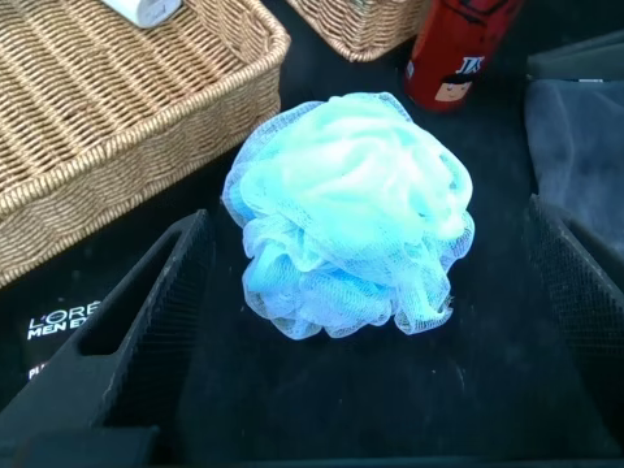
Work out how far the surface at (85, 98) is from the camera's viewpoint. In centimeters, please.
31.0

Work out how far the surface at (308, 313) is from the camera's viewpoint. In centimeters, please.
22.6

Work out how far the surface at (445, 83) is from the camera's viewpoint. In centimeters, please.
32.2

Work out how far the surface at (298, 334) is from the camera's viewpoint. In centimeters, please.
24.3

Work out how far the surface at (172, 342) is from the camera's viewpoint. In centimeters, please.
9.2

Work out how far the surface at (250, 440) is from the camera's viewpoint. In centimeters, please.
24.1

